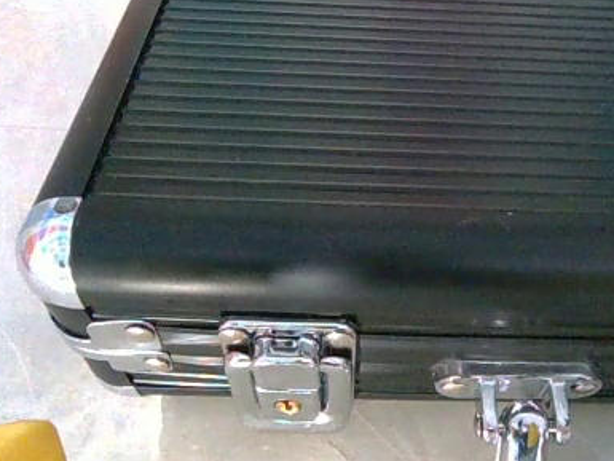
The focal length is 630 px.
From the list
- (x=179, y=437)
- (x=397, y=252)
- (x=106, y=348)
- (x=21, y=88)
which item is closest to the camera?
(x=397, y=252)

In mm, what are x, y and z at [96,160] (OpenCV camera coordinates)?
(-41, -14, 129)

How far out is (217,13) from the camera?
0.160 meters

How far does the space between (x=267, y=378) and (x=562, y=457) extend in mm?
79

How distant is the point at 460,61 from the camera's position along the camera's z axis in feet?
0.473

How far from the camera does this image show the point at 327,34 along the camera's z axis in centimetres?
15.3

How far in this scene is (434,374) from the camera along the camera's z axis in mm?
134

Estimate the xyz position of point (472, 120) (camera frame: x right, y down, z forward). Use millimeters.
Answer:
(36, -24, 132)

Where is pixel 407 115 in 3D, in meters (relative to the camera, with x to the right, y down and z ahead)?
(0.022, -0.025, 0.133)

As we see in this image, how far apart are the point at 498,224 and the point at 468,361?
0.032m

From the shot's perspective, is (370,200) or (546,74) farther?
(546,74)

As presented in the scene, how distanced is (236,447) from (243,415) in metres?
0.021

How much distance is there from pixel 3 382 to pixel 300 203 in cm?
10.5

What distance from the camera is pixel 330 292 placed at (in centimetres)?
11.4

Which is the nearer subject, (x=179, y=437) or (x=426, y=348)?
(x=426, y=348)

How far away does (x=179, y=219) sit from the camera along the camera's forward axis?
0.390ft

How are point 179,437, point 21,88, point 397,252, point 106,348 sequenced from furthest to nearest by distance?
point 21,88 → point 179,437 → point 106,348 → point 397,252

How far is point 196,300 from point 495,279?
5.5cm

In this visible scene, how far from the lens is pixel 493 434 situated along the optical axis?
125mm

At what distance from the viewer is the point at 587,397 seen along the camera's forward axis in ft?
0.469

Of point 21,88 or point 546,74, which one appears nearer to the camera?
point 546,74

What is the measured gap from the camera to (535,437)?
12.5 centimetres

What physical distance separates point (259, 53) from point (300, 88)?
0.017m
